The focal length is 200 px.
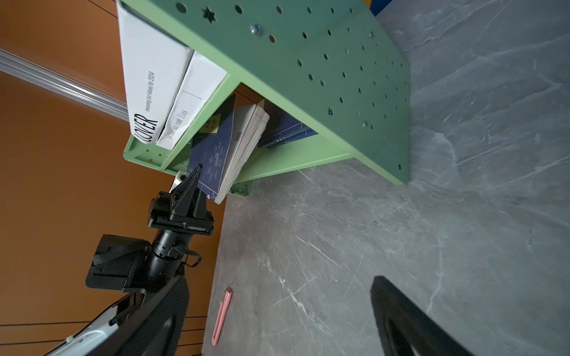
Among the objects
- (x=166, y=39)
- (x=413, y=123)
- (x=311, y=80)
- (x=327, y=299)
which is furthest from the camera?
(x=327, y=299)

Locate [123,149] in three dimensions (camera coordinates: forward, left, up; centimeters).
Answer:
(72.7, 56.3, 7.8)

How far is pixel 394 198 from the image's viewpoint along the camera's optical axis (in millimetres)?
296

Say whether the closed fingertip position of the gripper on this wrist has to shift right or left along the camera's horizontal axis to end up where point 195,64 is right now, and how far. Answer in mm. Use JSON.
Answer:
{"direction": "left", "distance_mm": 59}

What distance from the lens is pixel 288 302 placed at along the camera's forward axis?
39.8 centimetres

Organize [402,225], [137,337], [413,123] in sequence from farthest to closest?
1. [413,123]
2. [402,225]
3. [137,337]

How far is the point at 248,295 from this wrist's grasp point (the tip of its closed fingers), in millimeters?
491

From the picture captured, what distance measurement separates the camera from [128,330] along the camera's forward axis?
6.4 centimetres

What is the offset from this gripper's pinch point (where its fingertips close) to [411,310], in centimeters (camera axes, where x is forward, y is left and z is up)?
(-2.5, -4.7, 0.5)

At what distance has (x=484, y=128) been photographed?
0.238 m

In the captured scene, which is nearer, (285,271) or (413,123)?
(413,123)

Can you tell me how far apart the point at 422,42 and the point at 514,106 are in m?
0.178

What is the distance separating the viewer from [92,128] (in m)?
0.689

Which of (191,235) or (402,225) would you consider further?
(191,235)

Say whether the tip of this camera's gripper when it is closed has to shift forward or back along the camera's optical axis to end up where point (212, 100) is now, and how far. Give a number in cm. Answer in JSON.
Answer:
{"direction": "forward", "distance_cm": 8.8}

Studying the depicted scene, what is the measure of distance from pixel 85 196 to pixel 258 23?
0.778m

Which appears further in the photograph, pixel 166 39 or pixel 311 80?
pixel 311 80

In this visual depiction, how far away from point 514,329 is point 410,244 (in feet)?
0.331

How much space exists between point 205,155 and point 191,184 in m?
0.048

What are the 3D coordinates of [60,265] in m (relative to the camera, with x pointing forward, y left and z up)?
(0.553, 0.603, -0.243)

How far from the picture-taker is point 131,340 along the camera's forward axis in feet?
0.202

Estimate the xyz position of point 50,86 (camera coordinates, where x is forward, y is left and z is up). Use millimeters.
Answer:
(642, 732, 260)

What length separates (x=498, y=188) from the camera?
21.4 centimetres

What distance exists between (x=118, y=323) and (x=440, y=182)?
482 millimetres

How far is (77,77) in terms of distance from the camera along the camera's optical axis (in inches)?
25.89

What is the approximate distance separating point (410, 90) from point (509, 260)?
0.246m

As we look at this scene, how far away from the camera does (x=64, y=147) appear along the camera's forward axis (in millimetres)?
633
